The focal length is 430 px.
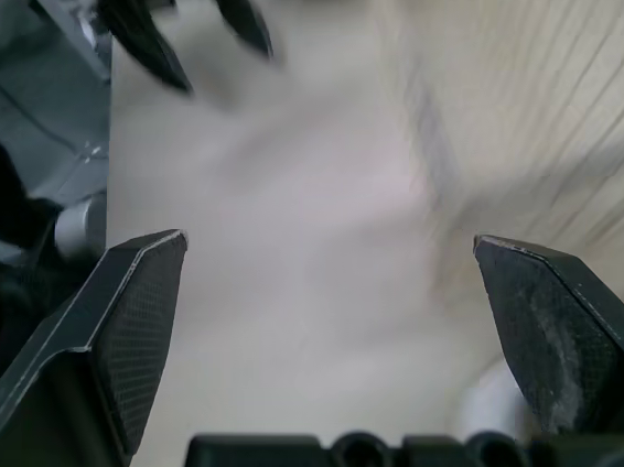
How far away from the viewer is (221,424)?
0.20 meters

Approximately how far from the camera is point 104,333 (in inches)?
2.40

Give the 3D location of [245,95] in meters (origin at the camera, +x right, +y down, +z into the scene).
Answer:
(-0.042, -0.087, 0.269)

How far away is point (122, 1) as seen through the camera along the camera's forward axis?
0.758ft

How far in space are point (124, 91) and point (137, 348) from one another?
27.6cm

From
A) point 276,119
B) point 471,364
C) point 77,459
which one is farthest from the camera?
point 276,119

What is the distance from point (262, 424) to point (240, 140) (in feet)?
0.52

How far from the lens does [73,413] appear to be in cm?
6.1

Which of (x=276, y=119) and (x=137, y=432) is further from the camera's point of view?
(x=276, y=119)

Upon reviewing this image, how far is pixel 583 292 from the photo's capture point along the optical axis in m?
0.07

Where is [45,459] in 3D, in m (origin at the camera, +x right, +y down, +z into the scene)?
(-0.036, 0.031, 0.058)

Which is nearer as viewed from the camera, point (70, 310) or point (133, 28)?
point (70, 310)

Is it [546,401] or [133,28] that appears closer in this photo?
[546,401]

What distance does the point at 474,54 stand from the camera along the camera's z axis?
248 mm

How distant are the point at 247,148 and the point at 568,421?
0.22 m

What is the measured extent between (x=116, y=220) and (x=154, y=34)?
115 millimetres

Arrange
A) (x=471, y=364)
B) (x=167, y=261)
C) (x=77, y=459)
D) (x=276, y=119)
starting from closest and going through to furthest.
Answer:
(x=77, y=459)
(x=167, y=261)
(x=471, y=364)
(x=276, y=119)

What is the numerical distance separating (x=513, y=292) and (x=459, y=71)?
0.20 m

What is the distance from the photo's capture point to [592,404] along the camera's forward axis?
0.210 feet

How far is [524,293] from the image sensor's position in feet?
0.27

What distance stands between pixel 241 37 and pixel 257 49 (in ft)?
0.05

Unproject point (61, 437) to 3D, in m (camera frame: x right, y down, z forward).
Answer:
(-0.036, 0.029, 0.060)

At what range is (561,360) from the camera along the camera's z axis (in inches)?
2.78
